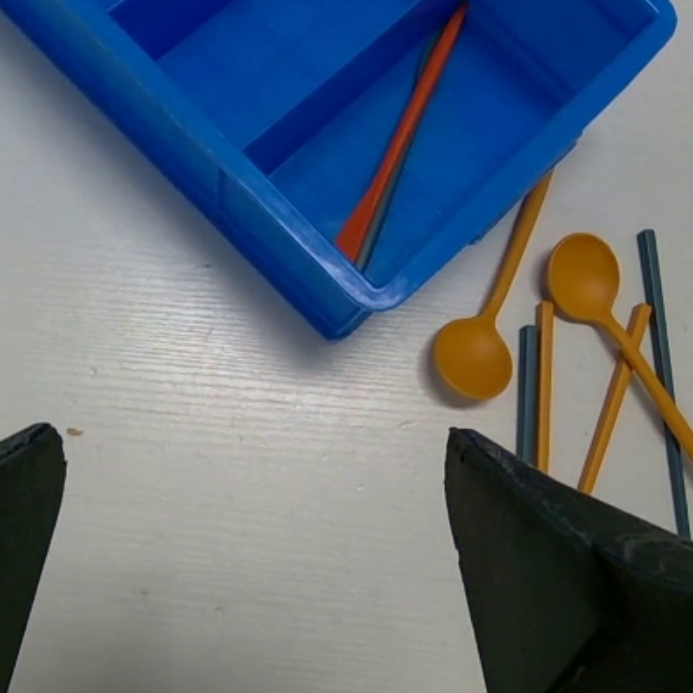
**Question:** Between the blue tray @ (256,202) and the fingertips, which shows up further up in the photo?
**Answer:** The blue tray @ (256,202).

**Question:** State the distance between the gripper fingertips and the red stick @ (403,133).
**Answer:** 24.8 cm.

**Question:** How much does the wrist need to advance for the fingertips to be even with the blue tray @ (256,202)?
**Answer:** 13.1 cm.

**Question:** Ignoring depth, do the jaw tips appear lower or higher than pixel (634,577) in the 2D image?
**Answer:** Higher.

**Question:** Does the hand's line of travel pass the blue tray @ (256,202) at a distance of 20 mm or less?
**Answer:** Nope.

